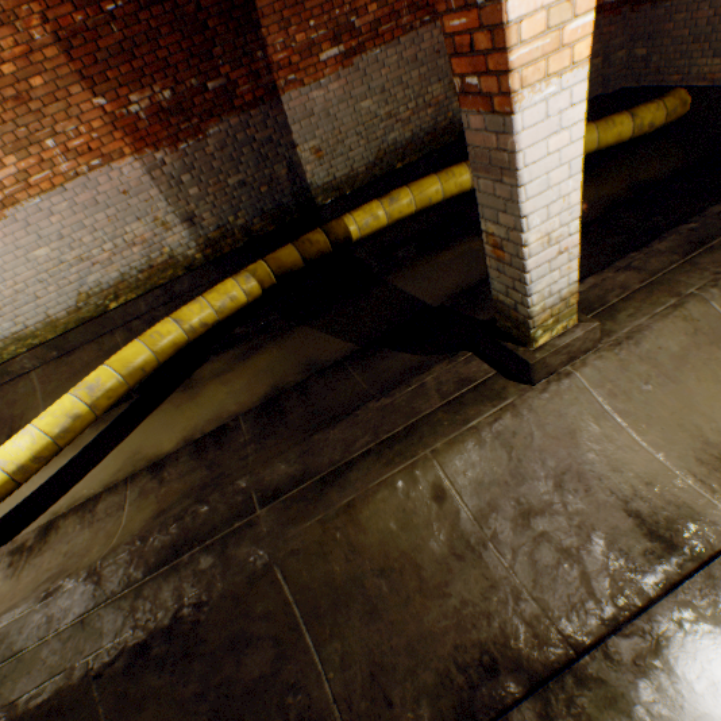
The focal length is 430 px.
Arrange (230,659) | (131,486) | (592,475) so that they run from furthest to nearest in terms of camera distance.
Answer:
(131,486) → (592,475) → (230,659)

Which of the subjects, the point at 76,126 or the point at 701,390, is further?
the point at 76,126

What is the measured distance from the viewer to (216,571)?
2830 millimetres

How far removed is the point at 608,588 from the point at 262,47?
686 centimetres

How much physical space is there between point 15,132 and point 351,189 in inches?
171

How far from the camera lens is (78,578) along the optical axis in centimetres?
315

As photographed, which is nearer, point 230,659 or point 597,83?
point 230,659

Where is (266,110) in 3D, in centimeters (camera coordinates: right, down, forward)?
(-129, -345, 618)

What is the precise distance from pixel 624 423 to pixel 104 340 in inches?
262

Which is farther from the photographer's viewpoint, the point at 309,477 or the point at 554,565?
the point at 309,477

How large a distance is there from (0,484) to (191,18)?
5570mm

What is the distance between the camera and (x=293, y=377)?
199 inches

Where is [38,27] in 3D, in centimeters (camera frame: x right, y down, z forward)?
(-336, -346, 475)

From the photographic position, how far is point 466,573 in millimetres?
2602

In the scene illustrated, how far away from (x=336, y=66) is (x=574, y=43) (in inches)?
199

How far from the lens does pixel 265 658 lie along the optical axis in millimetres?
2528

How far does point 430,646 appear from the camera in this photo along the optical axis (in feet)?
7.85

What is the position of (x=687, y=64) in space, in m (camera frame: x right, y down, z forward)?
(4.70, -4.23, 6.32)

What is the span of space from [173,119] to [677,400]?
6396mm

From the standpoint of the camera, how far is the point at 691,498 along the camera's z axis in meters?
2.57

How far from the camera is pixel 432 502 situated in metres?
2.85

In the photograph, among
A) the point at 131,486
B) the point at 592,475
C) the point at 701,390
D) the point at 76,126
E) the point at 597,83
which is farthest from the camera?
the point at 597,83

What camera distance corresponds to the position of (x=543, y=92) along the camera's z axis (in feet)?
7.23
